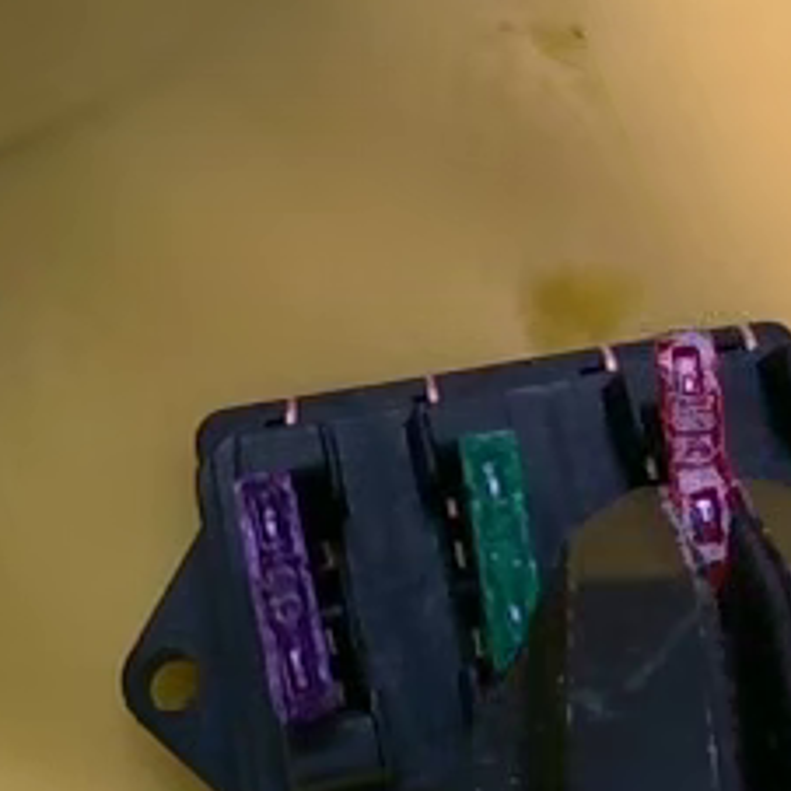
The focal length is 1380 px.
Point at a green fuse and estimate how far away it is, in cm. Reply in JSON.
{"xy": [488, 456], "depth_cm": 13.4}
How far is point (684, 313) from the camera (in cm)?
15.8
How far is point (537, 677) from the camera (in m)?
0.074
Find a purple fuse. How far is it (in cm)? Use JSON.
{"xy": [299, 666], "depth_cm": 12.7}
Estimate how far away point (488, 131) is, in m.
0.162
